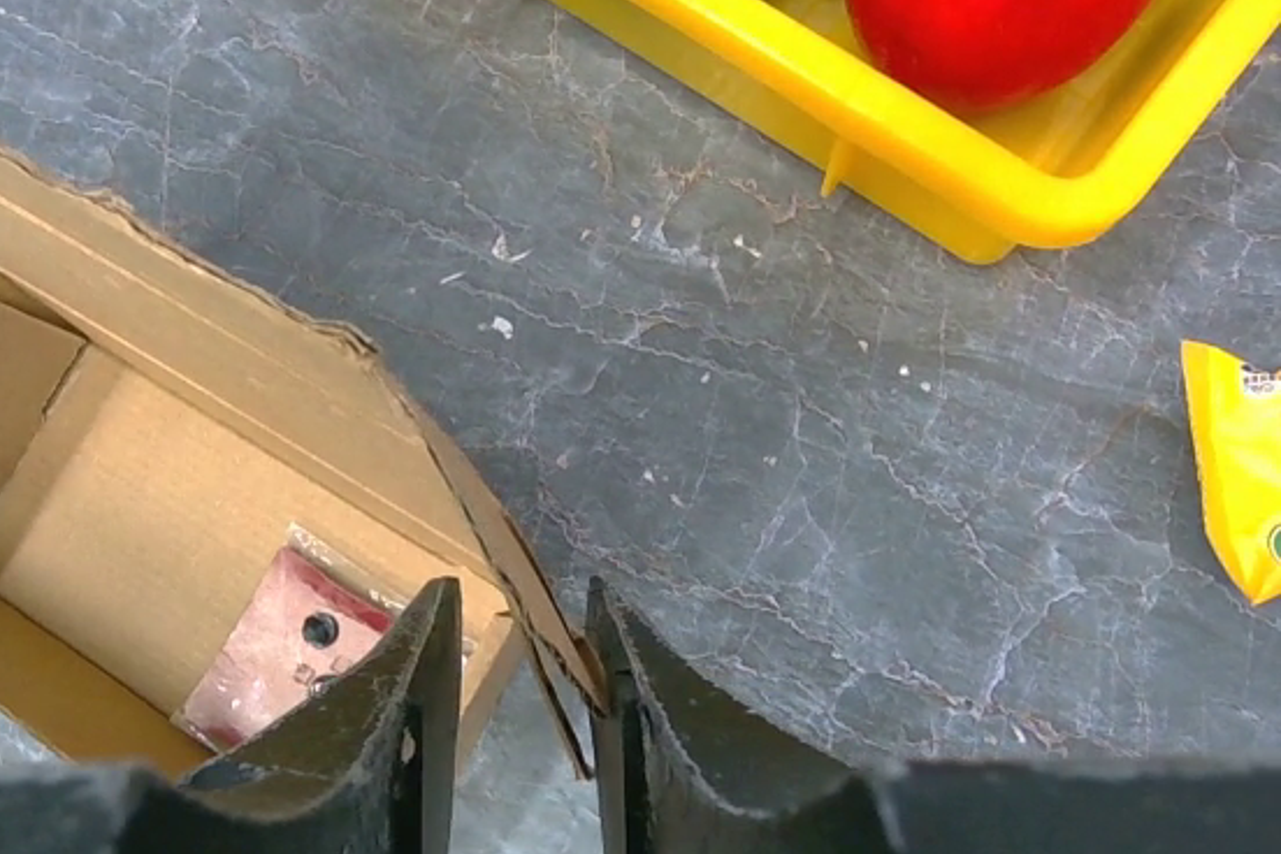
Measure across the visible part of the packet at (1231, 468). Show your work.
Physical size ~ 5.6 cm
Endpoints: (1231, 356), (1231, 576)
Apparent size = 576 - 356 = 220 px
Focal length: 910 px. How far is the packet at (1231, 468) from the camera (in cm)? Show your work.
Distance = focal length * physical size / apparent size = 910 * 5.6 / 220 = 23.2 cm
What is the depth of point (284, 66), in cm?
30.3
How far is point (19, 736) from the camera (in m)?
0.285
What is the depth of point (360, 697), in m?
0.097
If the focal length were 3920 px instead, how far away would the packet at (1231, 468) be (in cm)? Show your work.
Distance = focal length * physical size / apparent size = 3920 * 5.6 / 220 = 99.8 cm
